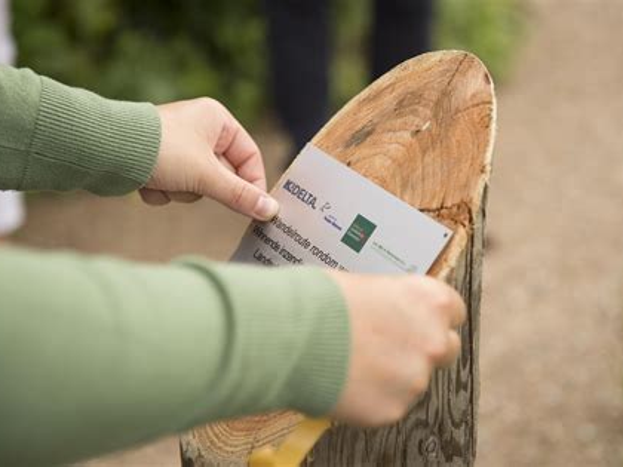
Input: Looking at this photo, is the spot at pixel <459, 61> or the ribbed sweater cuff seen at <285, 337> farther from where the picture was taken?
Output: The spot at pixel <459, 61>
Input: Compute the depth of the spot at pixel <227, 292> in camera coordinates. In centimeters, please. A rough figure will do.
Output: 80 centimeters
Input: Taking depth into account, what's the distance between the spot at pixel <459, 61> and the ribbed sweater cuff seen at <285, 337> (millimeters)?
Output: 297 millimeters
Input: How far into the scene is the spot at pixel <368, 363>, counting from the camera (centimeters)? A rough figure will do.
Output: 82 centimeters
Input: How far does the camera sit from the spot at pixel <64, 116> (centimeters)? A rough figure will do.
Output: 102 centimeters
